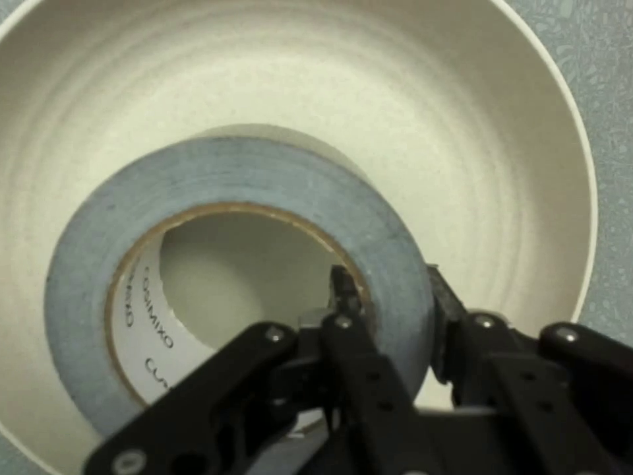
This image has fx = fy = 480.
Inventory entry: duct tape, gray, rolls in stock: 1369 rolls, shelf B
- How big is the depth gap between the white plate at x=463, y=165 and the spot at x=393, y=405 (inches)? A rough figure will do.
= 5
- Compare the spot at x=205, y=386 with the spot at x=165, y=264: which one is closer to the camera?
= spot at x=205, y=386
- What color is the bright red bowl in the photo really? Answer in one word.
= Cream
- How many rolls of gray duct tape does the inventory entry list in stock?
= 1369 rolls
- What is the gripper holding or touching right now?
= The gripper has its fingers around one side of a roll of gray tape.
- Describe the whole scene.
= A black gripper reaches in from the bottom of the view and has hold of a roll of gray tape with a printed white inner core. Beneath the roll is a round, pale dish with faint rings. The dish sits on a speckled gray-blue surface.
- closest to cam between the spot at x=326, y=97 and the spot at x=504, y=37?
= spot at x=504, y=37
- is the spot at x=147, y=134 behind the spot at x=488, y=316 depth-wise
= Yes
